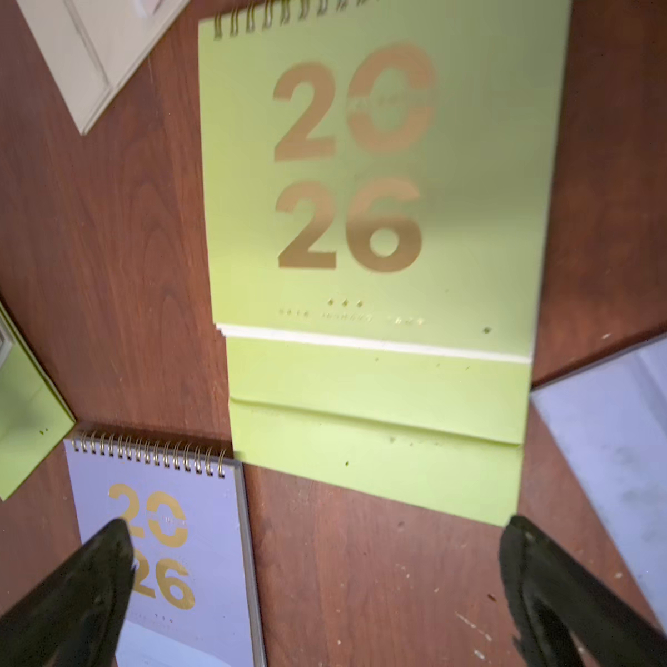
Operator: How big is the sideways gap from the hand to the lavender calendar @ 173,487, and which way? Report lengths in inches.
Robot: 3.8 in left
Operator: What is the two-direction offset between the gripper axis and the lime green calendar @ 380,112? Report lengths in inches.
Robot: 1.0 in right, then 3.7 in up
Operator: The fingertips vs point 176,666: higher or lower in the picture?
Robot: Higher
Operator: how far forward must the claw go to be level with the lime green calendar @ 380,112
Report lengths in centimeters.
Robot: 12.3 cm
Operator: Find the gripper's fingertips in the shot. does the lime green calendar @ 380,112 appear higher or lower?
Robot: Higher
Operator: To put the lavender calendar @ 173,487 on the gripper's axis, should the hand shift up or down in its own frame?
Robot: Down
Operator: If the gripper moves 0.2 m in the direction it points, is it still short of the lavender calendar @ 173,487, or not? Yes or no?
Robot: No
